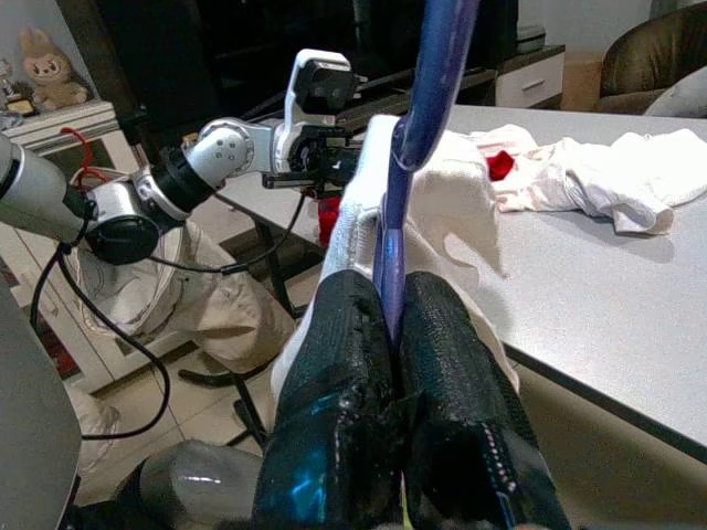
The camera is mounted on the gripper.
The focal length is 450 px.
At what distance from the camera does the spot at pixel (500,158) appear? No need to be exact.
About 69 centimetres.

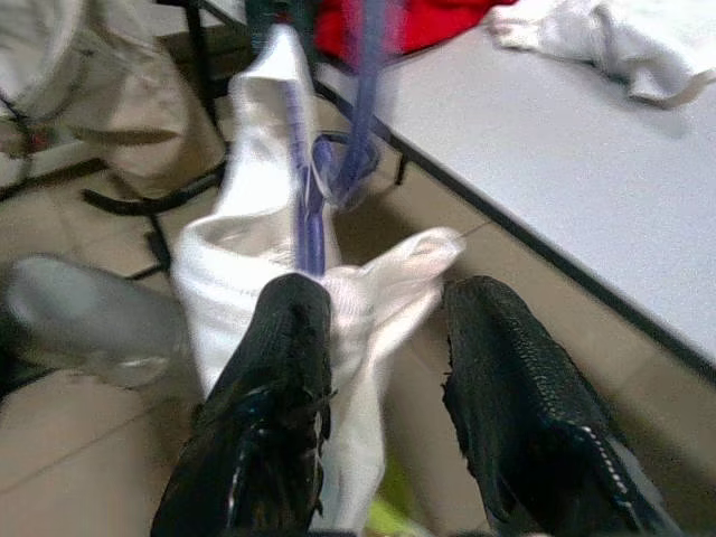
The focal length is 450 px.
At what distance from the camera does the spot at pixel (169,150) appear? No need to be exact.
About 80 centimetres.

